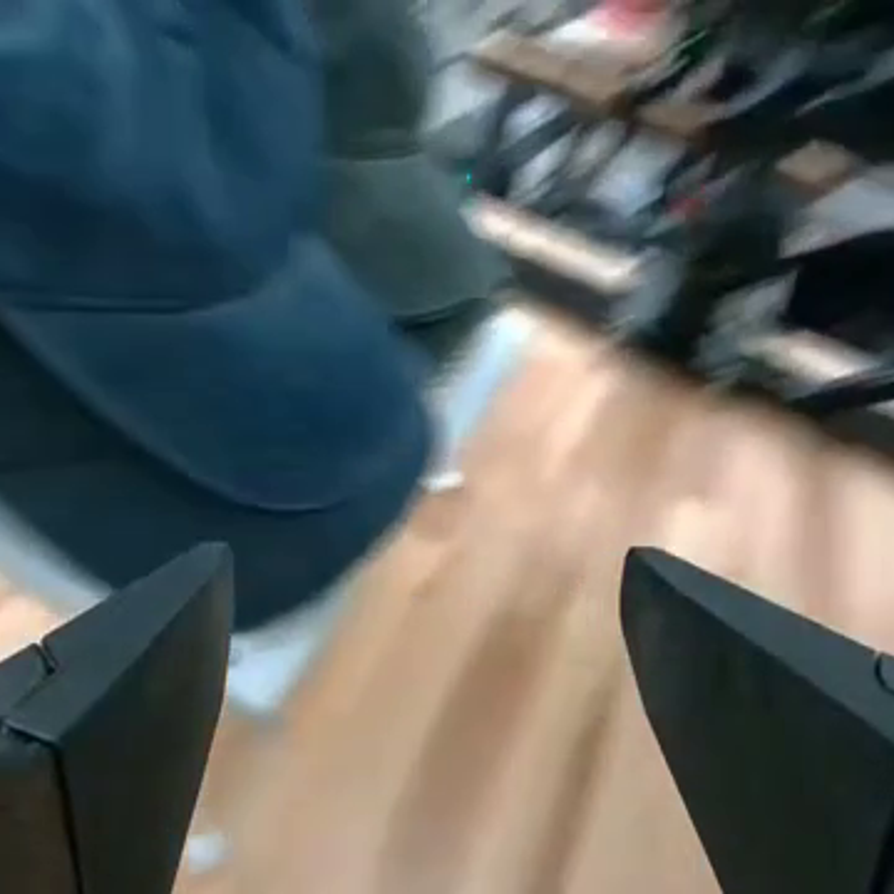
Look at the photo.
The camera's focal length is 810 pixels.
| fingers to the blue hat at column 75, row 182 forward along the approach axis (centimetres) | 14 |
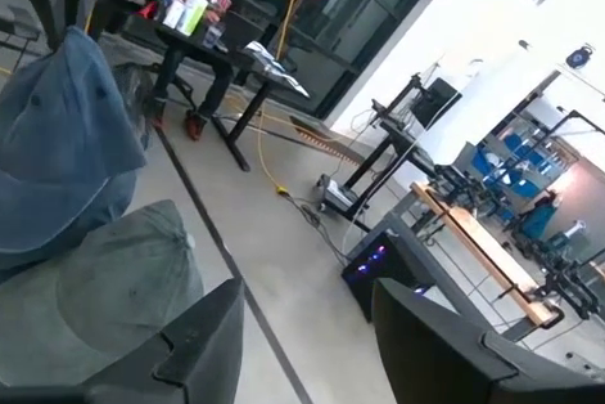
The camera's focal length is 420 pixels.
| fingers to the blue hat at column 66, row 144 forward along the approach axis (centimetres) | 33 |
